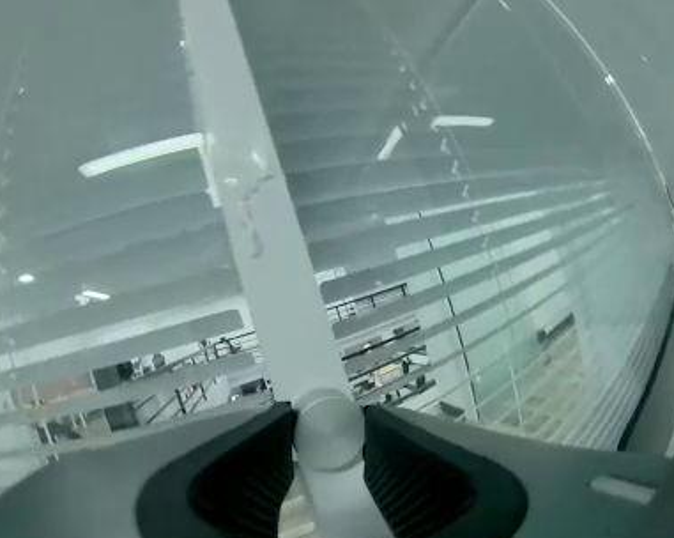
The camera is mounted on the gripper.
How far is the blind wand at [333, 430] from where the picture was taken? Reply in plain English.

Roughly 9.5 cm.

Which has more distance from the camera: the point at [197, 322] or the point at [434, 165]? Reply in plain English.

It would be the point at [434, 165].

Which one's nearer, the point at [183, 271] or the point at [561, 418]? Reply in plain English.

The point at [183, 271] sits closer.

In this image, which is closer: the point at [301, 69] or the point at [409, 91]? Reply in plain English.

The point at [301, 69], it seems.

